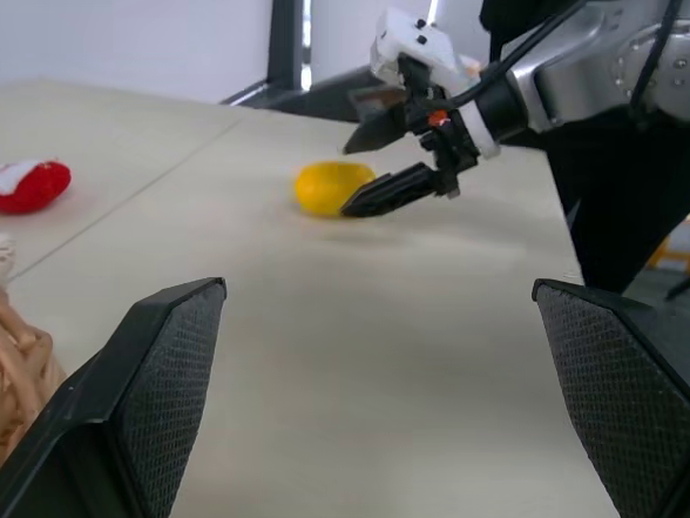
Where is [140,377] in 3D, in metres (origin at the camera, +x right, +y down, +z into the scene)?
(-0.028, 0.016, 0.063)

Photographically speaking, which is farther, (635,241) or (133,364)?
(635,241)

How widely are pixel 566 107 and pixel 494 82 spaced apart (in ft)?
0.152

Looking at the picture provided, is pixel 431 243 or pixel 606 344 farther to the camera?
pixel 431 243

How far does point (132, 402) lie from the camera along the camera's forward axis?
61mm

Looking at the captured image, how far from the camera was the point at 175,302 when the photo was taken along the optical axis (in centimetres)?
7.8

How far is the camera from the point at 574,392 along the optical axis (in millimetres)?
87

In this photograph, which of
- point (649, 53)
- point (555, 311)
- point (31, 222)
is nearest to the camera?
point (555, 311)

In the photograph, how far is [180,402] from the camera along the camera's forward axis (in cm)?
7.5

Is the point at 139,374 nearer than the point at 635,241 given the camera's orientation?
Yes

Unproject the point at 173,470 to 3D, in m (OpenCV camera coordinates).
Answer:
(-0.027, 0.033, 0.071)

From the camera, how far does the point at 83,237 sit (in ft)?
1.143

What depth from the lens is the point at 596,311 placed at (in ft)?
0.261

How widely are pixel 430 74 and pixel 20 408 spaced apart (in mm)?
285

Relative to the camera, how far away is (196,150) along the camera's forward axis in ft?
1.664

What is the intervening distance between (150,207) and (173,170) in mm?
77

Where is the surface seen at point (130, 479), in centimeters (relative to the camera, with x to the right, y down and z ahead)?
(-2.9, 3.0, 6.1)

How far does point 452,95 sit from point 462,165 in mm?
48

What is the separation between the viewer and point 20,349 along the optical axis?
13.5cm

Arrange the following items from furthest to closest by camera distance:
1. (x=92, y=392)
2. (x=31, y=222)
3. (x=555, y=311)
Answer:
(x=31, y=222)
(x=555, y=311)
(x=92, y=392)

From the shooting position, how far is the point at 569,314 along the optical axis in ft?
0.293

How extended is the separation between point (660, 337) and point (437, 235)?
31.7 cm

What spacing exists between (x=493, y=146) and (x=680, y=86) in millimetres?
105
